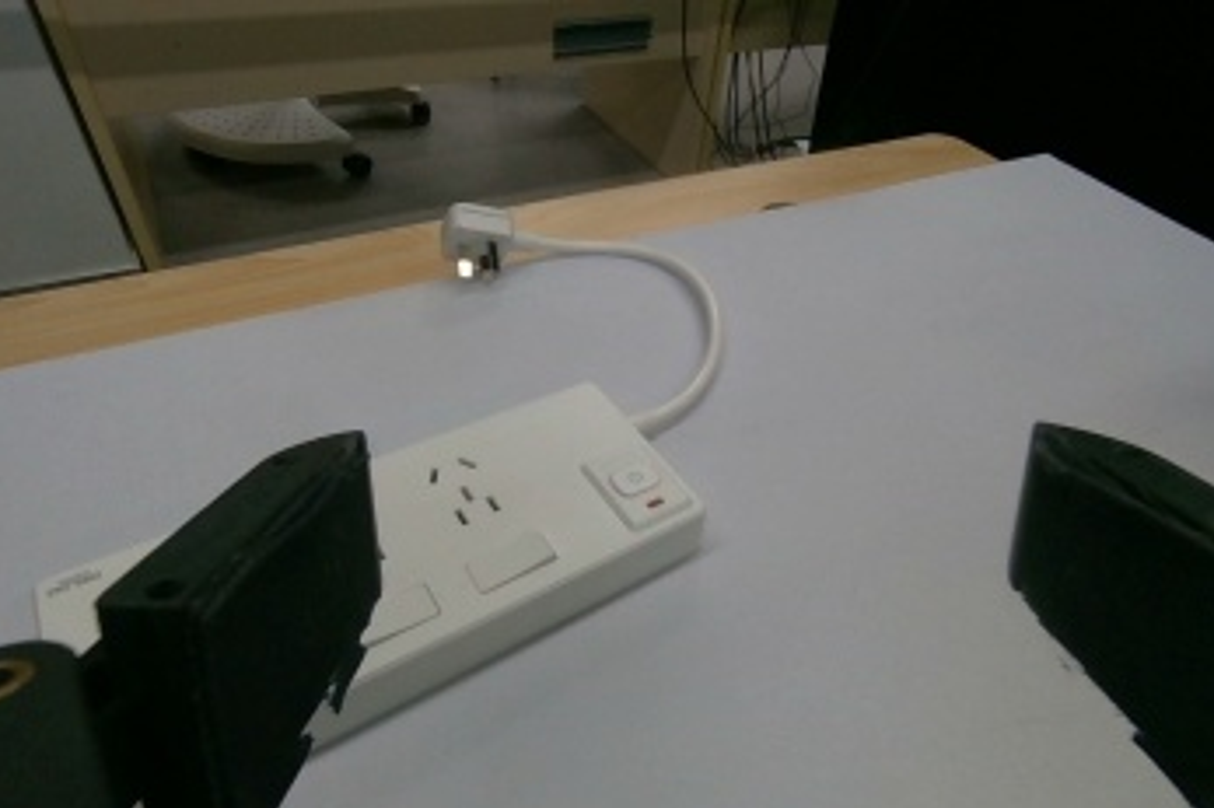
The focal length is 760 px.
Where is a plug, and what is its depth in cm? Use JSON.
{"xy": [477, 225], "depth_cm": 41.0}
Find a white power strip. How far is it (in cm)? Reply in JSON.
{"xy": [537, 508], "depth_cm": 28.2}
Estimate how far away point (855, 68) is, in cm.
140.5
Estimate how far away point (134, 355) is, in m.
0.36
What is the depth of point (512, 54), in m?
1.42
